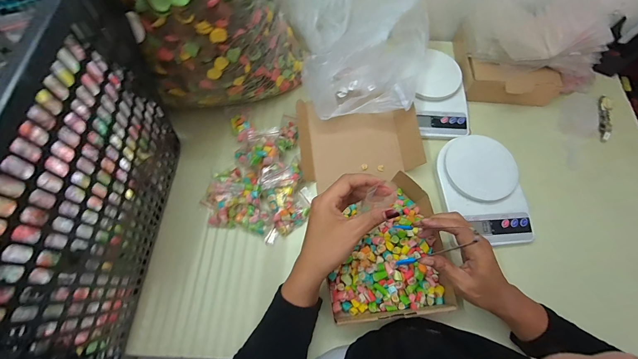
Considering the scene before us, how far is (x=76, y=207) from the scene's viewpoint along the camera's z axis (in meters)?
0.241

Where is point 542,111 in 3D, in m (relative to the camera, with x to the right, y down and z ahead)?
(0.416, -0.126, 0.529)

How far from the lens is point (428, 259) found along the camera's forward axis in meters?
0.349

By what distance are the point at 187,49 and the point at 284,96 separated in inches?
8.87

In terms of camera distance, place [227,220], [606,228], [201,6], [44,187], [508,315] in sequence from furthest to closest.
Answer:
[606,228]
[227,220]
[508,315]
[201,6]
[44,187]

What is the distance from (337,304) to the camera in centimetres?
39.2

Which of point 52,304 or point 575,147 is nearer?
point 52,304

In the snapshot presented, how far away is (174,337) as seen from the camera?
39.3 centimetres

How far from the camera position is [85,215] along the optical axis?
0.252 m

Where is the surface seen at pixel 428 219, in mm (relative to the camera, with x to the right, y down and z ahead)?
(135, 49, 352)

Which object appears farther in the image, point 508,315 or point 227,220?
point 227,220

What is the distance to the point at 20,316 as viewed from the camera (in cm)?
20.3

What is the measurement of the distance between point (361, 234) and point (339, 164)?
7.97 inches

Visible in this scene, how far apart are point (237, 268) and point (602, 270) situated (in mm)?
642

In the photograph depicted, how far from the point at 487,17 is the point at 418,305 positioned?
477mm

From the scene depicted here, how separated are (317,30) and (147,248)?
1.496 ft

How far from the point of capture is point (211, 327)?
402mm

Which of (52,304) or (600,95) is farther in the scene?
(600,95)

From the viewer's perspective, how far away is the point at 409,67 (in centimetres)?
50.7

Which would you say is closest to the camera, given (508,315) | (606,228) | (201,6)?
(201,6)

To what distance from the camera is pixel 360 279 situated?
387 mm

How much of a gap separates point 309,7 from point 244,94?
19.0cm

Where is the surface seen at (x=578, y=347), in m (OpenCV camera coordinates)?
(0.322, 0.209, 0.353)
